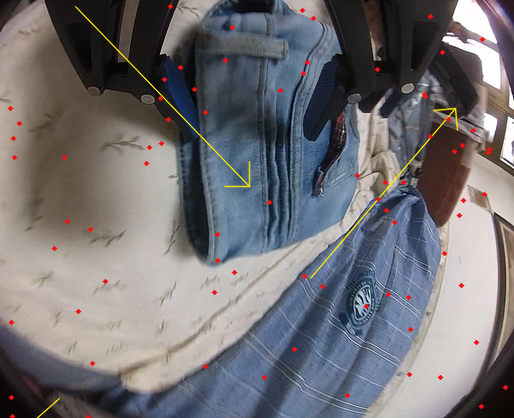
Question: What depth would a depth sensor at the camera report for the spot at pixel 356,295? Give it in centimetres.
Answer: 35.0

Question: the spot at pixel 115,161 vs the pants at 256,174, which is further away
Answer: pants at 256,174

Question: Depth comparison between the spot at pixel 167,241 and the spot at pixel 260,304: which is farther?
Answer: spot at pixel 260,304

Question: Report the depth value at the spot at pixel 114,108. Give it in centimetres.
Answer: 8.1

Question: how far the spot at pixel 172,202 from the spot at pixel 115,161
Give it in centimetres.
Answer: 5.0

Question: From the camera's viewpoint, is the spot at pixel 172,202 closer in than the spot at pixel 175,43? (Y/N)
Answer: N.

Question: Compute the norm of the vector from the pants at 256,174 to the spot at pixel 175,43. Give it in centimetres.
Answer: 10.2

